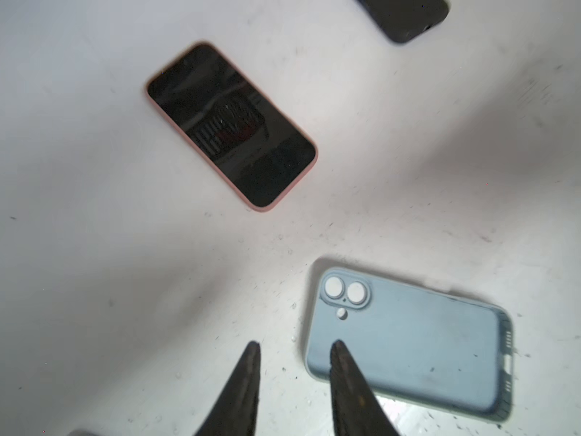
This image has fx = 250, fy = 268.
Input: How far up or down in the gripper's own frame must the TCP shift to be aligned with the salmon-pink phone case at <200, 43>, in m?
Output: up: 0.116 m
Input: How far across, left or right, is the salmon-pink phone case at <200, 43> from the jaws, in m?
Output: left: 0.081 m
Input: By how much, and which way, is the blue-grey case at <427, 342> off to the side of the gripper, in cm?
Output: right: 10.2 cm
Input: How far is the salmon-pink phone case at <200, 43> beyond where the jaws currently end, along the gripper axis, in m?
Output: 0.200 m
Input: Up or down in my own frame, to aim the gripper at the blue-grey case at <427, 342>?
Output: down
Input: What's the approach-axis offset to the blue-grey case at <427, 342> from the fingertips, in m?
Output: 0.061 m
